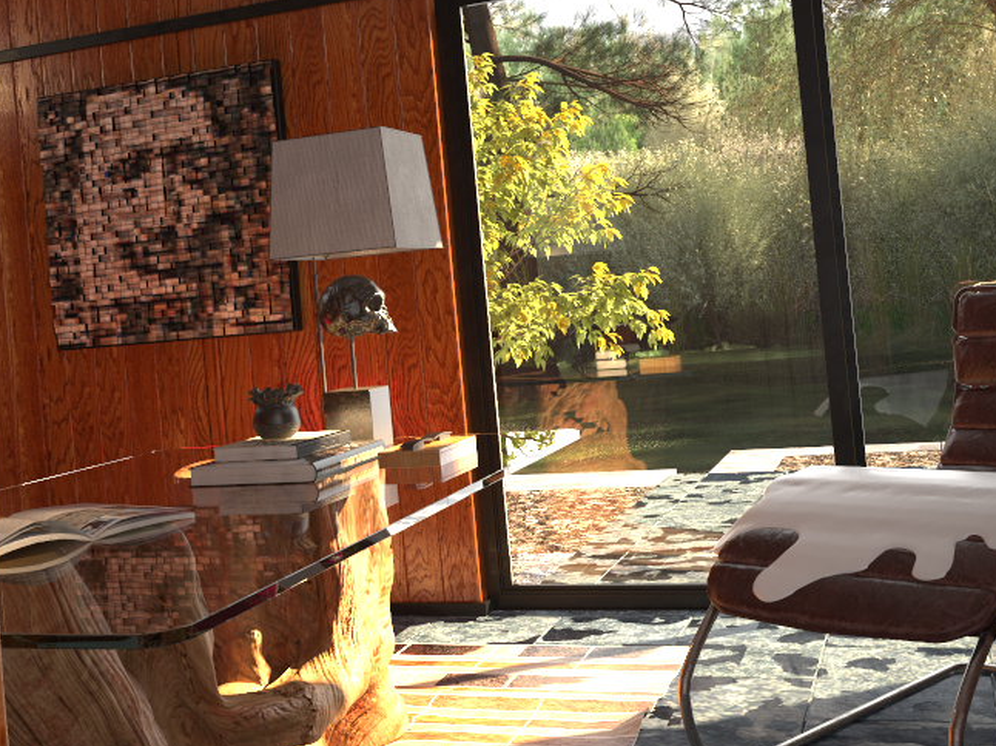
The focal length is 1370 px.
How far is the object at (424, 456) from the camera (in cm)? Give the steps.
Opposite edges: (378, 460), (475, 445)
Real span ≈ 20.7 cm
Span in the image = √((475 − 378)² + (460 − 445)²) = 98 px
Depth = focal length × real span ÷ span in the image = 1370 × 20.7 ÷ 98 = 289.4 cm
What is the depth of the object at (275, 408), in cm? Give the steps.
Opposite edges: (275, 387), (275, 440)
Real span ≈ 11.1 cm
Span in the image = 440 − 387 = 53 px
Depth = focal length × real span ÷ span in the image = 1370 × 11.1 ÷ 53 = 286.9 cm
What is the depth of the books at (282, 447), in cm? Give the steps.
Opposite edges: (214, 455), (350, 439)
Real span ≈ 28.9 cm
Span in the image = √((350 − 214)² + (455 − 439)²) = 137 px
Depth = focal length × real span ÷ span in the image = 1370 × 28.9 ÷ 137 = 289.0 cm
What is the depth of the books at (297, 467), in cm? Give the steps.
Opposite edges: (190, 480), (376, 457)
Real span ≈ 39.4 cm
Span in the image = √((376 − 190)² + (480 − 457)²) = 187 px
Depth = focal length × real span ÷ span in the image = 1370 × 39.4 ÷ 187 = 288.7 cm
